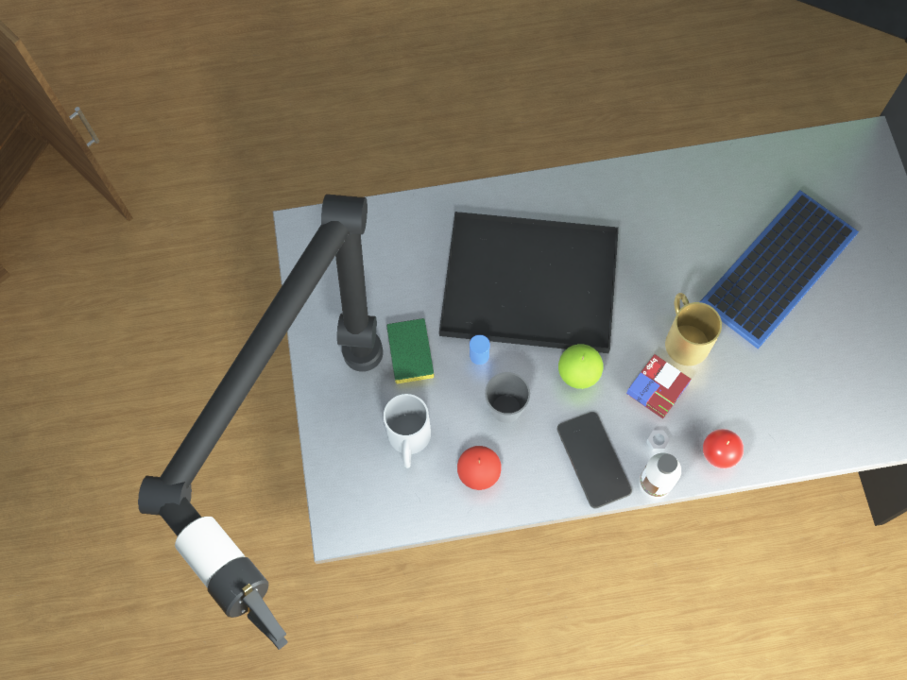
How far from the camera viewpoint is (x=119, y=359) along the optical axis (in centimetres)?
257.9

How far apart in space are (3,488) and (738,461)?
1.669m

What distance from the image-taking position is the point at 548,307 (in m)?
1.908

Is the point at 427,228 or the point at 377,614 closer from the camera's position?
the point at 427,228

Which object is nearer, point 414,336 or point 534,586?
point 414,336

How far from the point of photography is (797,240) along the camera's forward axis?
1.932 m

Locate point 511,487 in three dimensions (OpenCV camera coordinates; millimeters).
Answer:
(97, 247, 1793)

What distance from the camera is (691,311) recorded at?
6.002ft

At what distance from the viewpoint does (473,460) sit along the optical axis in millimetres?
1743

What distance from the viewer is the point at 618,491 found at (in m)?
1.779

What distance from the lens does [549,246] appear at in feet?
6.403

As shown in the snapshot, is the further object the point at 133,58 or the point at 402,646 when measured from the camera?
the point at 133,58

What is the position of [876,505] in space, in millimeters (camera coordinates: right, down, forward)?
(937, 367, 2375)

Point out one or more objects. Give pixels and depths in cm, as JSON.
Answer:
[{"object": "tray", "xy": [530, 281], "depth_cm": 192.7}, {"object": "cylinder", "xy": [479, 349], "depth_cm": 182.6}]

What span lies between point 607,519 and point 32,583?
1.294 m

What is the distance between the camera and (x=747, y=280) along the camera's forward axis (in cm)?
190.4

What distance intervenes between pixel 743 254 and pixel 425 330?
0.588 meters

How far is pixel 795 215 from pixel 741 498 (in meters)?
0.754
